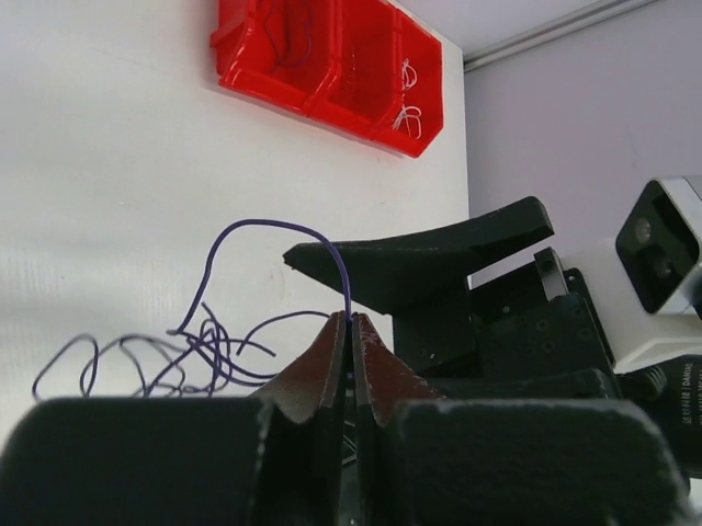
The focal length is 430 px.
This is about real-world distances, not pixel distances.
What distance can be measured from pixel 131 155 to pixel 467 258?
0.350 m

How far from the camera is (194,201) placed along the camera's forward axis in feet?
1.479

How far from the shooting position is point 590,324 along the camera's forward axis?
17.1 centimetres

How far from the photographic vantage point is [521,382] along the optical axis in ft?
0.540

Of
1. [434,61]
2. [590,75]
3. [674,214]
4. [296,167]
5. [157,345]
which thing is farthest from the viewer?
[590,75]

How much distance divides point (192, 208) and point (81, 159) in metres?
0.108

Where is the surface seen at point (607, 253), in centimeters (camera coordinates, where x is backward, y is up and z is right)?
(-18.8, 0.7, 11.2)

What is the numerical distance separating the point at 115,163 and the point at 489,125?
2.455ft

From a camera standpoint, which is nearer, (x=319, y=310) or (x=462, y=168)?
(x=319, y=310)

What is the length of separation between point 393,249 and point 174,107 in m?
0.348

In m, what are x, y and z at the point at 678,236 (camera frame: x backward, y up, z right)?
(-0.148, 0.012, 0.113)

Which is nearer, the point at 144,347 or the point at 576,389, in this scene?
the point at 576,389

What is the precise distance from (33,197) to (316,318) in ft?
1.094

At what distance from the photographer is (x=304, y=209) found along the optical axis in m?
0.562

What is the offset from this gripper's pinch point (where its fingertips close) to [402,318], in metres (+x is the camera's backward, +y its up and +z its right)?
(-0.088, -0.010, 0.028)

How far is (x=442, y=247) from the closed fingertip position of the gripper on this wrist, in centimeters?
7.0

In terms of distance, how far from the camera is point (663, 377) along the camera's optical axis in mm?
203

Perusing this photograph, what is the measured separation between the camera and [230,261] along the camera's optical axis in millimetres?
481

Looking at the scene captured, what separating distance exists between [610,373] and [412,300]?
0.318 ft

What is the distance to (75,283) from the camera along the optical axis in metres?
0.368

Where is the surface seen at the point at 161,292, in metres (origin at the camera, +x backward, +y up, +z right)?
(-0.423, -0.022, -0.189)

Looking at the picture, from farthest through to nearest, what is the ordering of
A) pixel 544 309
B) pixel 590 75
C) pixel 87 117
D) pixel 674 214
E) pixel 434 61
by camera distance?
pixel 590 75, pixel 434 61, pixel 87 117, pixel 544 309, pixel 674 214

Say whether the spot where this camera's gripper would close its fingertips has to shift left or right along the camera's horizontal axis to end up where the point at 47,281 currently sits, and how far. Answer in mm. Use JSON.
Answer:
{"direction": "left", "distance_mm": 253}

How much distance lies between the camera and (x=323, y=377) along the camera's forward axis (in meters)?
0.087

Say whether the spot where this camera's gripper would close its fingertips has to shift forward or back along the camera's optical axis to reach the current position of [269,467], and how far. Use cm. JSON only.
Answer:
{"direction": "back", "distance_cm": 11.4}

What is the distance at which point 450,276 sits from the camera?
21.0 cm
